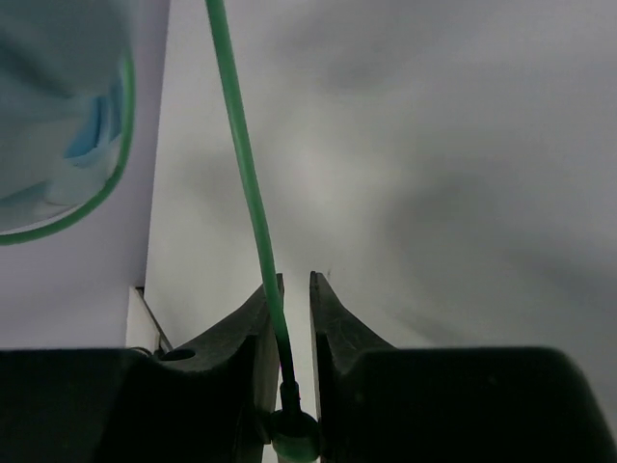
Measure how far the plug at (294, 440) is from the gripper's fingertips. Round it. Use a full sentence. -> Measured at the fingertips, my distance to the plug at (294, 440) is 6 cm.
